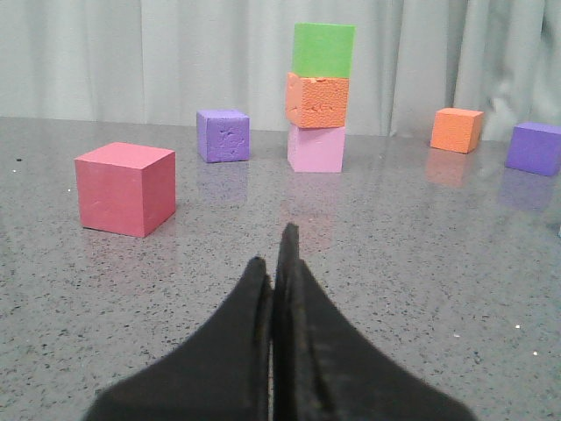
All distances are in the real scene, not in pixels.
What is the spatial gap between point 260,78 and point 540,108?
1.684 ft

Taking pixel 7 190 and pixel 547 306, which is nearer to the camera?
pixel 547 306

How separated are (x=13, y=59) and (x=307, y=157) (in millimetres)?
549

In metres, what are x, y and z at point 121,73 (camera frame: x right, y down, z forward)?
(-0.273, -0.201, 0.739)

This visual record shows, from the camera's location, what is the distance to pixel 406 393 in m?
0.061

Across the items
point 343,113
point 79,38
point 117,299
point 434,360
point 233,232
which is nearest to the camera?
point 434,360

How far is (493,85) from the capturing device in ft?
2.570

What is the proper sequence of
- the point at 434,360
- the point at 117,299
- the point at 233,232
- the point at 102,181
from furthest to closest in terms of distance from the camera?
1. the point at 233,232
2. the point at 102,181
3. the point at 117,299
4. the point at 434,360

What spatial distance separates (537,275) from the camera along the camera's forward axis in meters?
0.338

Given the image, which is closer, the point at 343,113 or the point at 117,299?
the point at 117,299

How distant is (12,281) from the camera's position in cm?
29.1

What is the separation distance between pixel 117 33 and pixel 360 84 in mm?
420

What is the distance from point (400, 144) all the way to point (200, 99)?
1.166ft

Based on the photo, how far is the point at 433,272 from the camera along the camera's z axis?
33.3 cm

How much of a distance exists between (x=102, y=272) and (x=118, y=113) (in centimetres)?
52.1

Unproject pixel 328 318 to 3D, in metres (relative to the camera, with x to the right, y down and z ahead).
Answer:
(0.009, 0.025, 0.085)

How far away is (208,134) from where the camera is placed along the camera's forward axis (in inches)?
21.91

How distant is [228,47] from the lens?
731 millimetres

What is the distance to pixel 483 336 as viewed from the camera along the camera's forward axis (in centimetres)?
26.5

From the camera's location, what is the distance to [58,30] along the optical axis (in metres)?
0.714

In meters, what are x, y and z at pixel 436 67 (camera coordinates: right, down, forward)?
(0.269, -0.214, 0.748)

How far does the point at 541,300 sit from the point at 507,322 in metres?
0.046
